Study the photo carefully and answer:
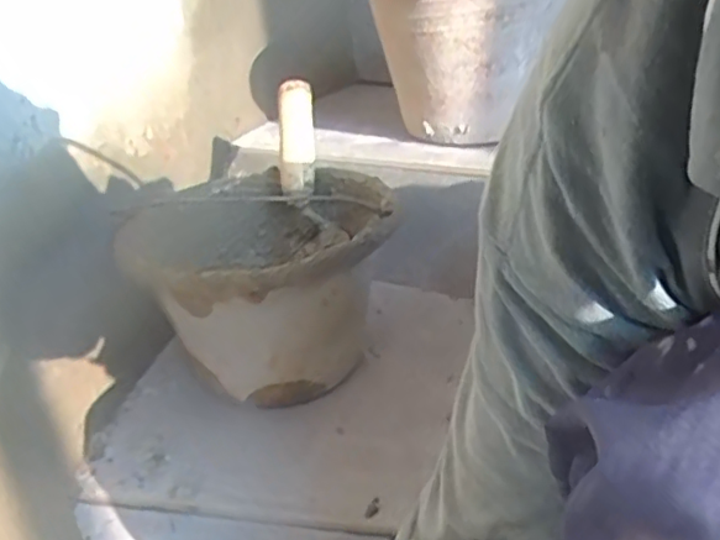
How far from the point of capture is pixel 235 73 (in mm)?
983

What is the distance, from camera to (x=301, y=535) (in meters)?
0.552

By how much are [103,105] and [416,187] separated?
1.073 feet

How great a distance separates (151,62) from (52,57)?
0.694 feet

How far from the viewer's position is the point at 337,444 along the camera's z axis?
612 mm

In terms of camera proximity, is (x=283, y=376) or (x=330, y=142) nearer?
(x=283, y=376)

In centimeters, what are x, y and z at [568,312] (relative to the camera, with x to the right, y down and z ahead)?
(7.5, 1.5, 25.8)

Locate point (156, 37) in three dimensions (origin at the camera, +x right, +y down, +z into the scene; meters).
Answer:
(-0.211, -0.240, 0.745)

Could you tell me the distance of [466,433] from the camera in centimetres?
33.3

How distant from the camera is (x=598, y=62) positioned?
0.224 metres

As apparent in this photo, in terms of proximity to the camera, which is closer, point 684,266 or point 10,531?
point 684,266

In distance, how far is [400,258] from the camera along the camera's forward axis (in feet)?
2.602

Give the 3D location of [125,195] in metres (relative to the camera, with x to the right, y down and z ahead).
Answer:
(-0.236, -0.075, 0.726)

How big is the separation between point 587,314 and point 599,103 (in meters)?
0.073

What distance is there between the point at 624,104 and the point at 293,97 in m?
0.580

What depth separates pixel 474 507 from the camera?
0.324m

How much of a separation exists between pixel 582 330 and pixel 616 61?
93 millimetres

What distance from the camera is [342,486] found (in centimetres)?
56.9

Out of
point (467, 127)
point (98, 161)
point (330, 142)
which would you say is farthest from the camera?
point (330, 142)

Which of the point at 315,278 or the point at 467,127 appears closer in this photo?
the point at 315,278

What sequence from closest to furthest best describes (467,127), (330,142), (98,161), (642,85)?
(642,85) < (98,161) < (467,127) < (330,142)

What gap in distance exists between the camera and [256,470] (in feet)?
1.949

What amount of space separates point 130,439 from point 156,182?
0.947ft
